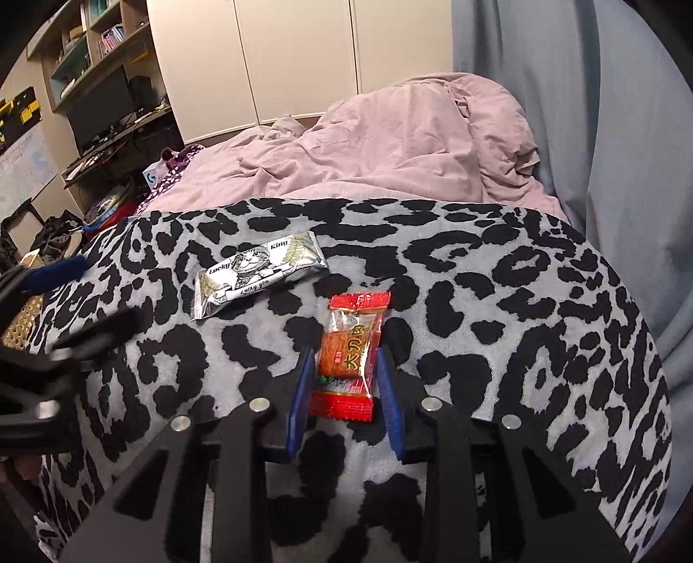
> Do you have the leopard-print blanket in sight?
Yep
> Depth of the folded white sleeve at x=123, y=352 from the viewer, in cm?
Not visible
